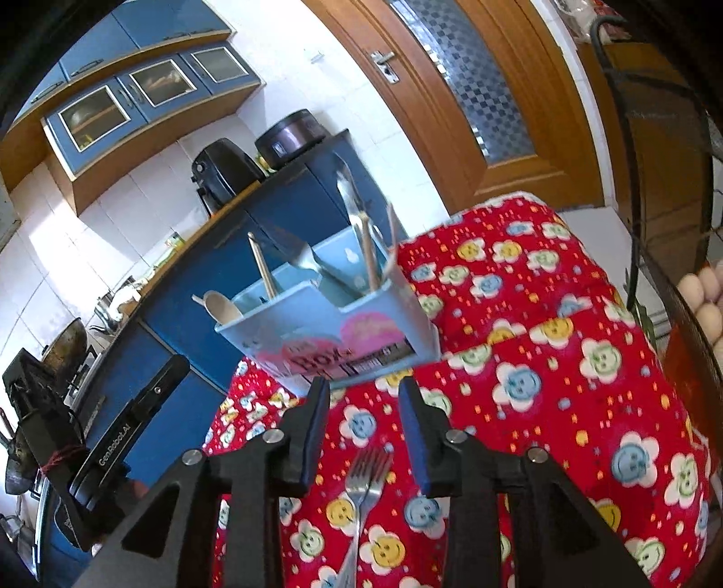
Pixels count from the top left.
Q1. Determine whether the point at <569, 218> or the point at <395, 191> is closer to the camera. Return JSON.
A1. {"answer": "point at <569, 218>"}

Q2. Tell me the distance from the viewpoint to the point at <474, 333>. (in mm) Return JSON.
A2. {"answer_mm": 256}

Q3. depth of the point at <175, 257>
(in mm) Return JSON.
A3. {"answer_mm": 582}

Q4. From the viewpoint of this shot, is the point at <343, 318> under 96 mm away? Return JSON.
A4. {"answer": false}

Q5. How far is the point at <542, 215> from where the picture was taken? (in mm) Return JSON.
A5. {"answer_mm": 297}

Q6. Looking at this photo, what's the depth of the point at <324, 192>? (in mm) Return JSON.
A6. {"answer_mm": 1068}

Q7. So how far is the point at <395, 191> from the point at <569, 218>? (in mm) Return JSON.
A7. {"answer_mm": 934}

